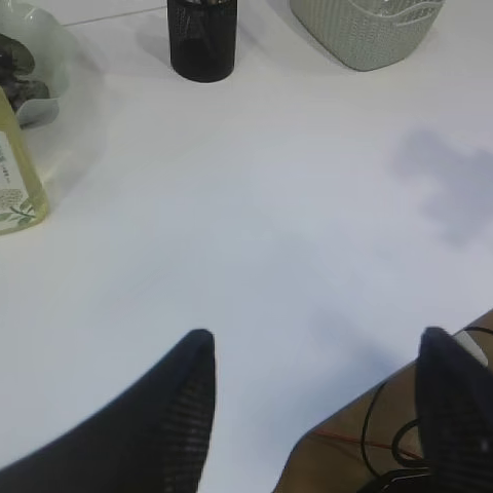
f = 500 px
For alignment with the bottle at column 13, row 204, what lateral step should the arm take?
left: 10.1 inches
Distance from the jaw tips to the bottle at column 13, row 204 along the approach axis?
about 12.4 inches
